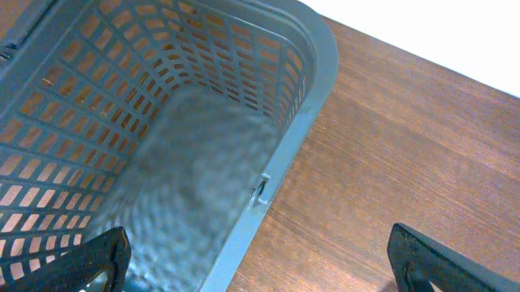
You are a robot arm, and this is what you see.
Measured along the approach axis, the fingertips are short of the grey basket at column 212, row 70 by 35.8 cm.
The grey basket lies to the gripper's left.
